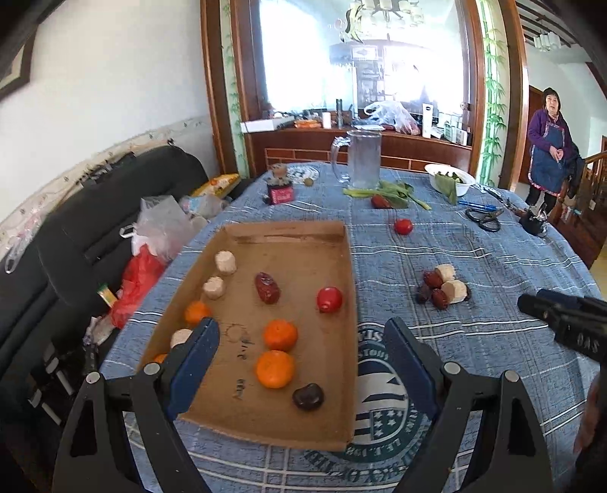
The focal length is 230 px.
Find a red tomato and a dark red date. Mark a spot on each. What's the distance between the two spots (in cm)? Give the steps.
Red tomato: pixel (329, 298), depth ≈ 24.9 cm
Dark red date: pixel (266, 286), depth ≈ 26.8 cm
Difference across the image ≈ 7.2 cm
Depth difference = 26.8 - 24.9 = 1.9 cm
Total distance = √(difference across the image² + depth difference²) = √(7.2² + 1.9²) = 7.4 cm
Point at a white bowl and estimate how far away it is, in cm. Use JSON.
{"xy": [433, 168], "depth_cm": 55.7}
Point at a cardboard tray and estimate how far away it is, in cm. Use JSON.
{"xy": [306, 255], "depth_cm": 34.4}
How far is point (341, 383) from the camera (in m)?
0.190
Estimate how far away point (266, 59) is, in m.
1.041
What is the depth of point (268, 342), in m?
0.212
